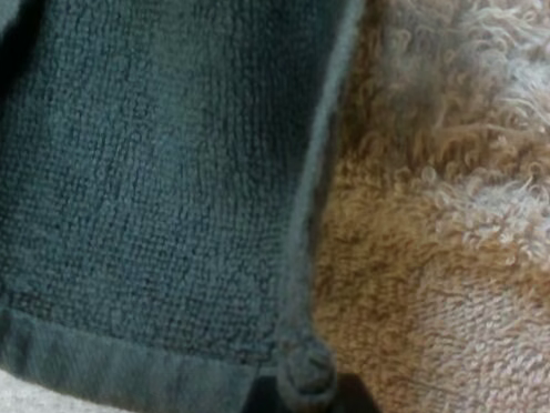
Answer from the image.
Could you estimate how far the spot at (330, 7) is from the camera in centimeters? Digits only.
13.8
How far is the spot at (270, 67) from me, looking through this camera in centimeters? Digits only.
14.1
At what distance from the camera does the spot at (500, 147) appear in centimeters? Digits only.
16.7
Now find how far the spot at (219, 296) is from the spot at (270, 67). (in centimeters) Digits only.
5.1
What's the distance from my viewpoint to the spot at (219, 296) in centimeters? Digits only.
14.8
From the camera, how far is the spot at (21, 281) in centimeters? Digits only.
15.9
From this vantage point, how far off is the spot at (243, 275) in centimeters? Digits only.
14.7
Tell me the distance between the spot at (313, 47) and the spot at (330, 7). (in centimeters) Digits only.
0.9
